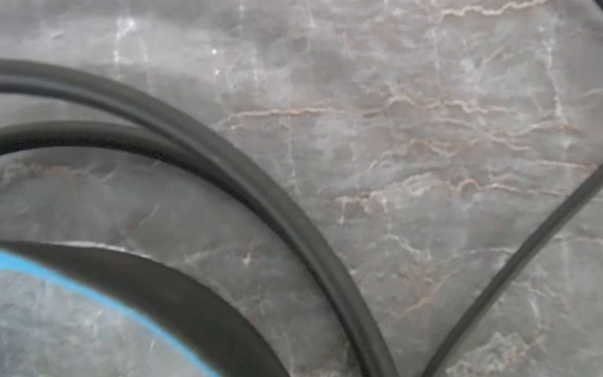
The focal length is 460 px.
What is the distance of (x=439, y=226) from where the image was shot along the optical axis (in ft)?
0.378

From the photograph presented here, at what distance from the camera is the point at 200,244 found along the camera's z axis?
0.127m

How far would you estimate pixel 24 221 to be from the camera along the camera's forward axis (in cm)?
13.7

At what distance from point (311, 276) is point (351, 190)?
0.078 ft

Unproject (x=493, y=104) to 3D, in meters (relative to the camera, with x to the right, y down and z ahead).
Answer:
(0.049, -0.019, 0.117)

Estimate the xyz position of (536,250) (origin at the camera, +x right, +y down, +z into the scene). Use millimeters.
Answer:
(60, 15, 110)

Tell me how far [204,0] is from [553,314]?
0.396ft

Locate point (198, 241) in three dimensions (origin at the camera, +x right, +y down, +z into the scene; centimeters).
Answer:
(-2.8, 1.4, 12.7)

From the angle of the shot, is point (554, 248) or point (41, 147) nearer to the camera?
point (554, 248)

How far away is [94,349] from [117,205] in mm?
38

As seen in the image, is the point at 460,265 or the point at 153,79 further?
the point at 153,79

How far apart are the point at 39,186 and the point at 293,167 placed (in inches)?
2.88

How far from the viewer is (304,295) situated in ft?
0.391

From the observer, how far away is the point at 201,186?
0.129 metres

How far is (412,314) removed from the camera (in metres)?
0.113

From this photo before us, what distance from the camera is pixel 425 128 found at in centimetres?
12.0

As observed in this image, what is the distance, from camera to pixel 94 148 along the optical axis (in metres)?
0.136

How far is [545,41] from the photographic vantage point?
0.384 feet

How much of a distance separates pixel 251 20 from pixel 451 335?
9.5 centimetres

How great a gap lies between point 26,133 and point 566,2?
0.148 m

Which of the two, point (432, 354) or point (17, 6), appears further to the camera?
point (17, 6)
